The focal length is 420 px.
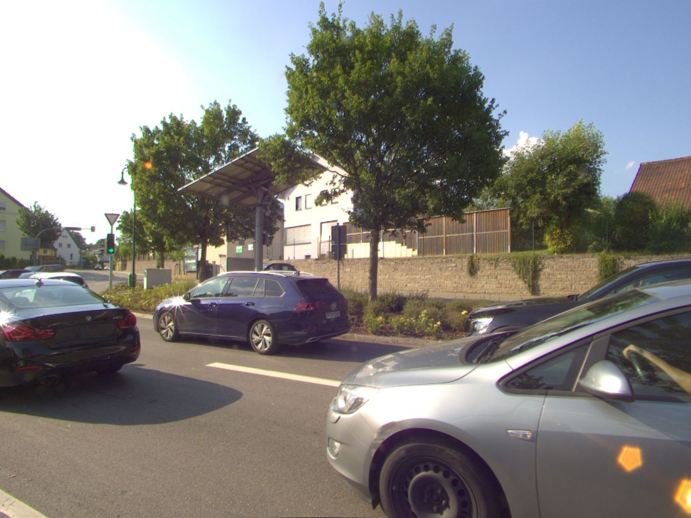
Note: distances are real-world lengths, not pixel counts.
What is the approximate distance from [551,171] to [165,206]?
1911cm

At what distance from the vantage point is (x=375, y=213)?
10.7 metres

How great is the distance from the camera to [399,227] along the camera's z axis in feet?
42.9

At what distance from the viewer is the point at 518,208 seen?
23.0m

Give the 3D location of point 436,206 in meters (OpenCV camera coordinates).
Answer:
(1.97, -1.10, 9.43)

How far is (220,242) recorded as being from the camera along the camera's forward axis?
19.3 metres

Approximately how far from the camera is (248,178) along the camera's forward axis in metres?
14.8

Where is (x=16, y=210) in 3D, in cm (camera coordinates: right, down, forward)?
(-4736, -670, 5836)

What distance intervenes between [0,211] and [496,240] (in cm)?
6565

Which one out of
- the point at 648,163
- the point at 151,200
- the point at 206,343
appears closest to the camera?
the point at 206,343

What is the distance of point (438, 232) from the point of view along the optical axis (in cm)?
2808

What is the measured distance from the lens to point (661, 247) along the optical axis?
745 inches

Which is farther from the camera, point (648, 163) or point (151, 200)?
point (648, 163)

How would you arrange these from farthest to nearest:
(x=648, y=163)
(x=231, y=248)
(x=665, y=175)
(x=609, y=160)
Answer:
(x=231, y=248) > (x=648, y=163) > (x=665, y=175) > (x=609, y=160)

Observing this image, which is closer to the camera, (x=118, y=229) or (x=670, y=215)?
(x=670, y=215)

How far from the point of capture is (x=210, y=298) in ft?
27.0

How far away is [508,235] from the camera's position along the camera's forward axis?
24825 millimetres

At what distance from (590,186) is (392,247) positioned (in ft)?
42.6

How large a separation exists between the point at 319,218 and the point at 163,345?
107 feet

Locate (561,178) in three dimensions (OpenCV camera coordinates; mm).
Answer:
(10893, -3939, 22318)

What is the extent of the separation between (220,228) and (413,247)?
53.5 ft

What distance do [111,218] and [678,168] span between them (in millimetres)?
43091

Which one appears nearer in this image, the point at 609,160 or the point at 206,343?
the point at 206,343
